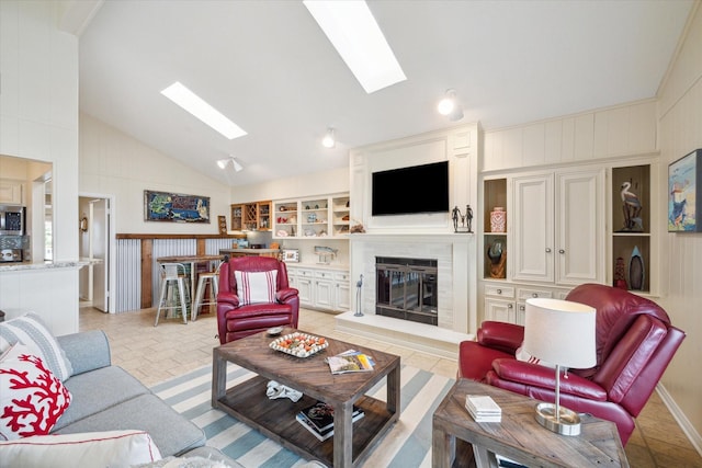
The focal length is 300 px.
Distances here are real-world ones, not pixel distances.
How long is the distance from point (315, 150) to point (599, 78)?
10.9ft

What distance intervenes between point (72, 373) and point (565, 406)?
2.72 m

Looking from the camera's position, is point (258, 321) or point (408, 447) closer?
point (408, 447)

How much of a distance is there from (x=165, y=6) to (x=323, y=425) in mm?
3676

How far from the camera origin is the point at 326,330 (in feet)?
13.4

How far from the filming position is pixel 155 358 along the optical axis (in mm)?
3086

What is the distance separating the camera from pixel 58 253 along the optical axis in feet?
9.41

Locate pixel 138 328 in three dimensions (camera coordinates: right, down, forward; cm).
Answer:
(-293, 130, 412)

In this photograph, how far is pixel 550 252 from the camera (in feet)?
10.2

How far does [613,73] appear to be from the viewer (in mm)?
2535

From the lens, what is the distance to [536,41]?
2.38 meters

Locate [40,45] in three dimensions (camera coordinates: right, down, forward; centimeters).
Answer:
(-287, -174, 275)

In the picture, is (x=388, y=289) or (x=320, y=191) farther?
(x=320, y=191)

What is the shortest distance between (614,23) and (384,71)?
1.85 metres

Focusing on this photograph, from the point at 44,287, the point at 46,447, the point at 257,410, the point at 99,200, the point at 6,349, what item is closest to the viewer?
the point at 46,447

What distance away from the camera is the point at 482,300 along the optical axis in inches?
136

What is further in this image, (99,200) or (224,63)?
(99,200)

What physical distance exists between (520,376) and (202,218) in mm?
6206

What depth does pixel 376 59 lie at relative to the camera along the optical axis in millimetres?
3113

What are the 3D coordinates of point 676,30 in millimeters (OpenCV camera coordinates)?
(2324, -1458, 2129)

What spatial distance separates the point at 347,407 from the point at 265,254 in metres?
4.78

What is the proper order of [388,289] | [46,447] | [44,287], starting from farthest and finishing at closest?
[388,289], [44,287], [46,447]

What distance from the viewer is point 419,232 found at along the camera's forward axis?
12.3 feet
